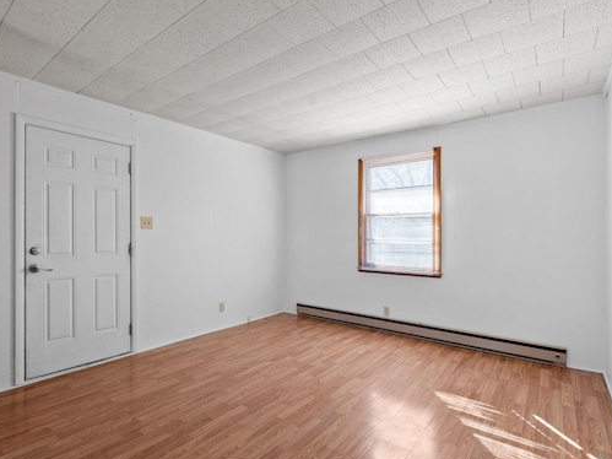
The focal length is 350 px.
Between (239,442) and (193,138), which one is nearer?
(239,442)

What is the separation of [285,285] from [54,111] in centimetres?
379

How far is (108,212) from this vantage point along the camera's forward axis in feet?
11.7

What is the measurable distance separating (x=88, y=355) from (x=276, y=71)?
3216mm

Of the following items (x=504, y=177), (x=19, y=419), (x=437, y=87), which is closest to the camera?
(x=19, y=419)

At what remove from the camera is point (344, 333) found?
4.54 m

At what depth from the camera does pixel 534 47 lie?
2.49 metres

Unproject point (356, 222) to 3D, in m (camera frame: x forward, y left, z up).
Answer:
(4.95, -0.72, 0.09)

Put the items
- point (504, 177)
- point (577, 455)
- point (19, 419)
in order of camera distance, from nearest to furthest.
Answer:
point (577, 455) < point (19, 419) < point (504, 177)

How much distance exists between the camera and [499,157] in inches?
150

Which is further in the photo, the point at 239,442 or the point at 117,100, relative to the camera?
the point at 117,100

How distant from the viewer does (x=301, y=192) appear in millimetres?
5577

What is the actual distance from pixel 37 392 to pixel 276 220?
364 cm

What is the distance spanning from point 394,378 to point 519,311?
165 centimetres

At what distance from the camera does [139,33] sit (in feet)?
7.68

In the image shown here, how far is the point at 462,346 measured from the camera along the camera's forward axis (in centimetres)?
394

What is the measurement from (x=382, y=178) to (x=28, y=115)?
12.8 feet

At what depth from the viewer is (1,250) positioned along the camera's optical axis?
2.88 m

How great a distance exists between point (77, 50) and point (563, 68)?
3735 millimetres

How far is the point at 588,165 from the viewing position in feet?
10.9

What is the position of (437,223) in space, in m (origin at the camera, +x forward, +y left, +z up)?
(4.18, -1.59, 0.06)

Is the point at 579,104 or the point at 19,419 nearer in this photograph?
the point at 19,419

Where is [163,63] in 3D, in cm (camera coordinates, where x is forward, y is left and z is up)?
(274, 111, 130)
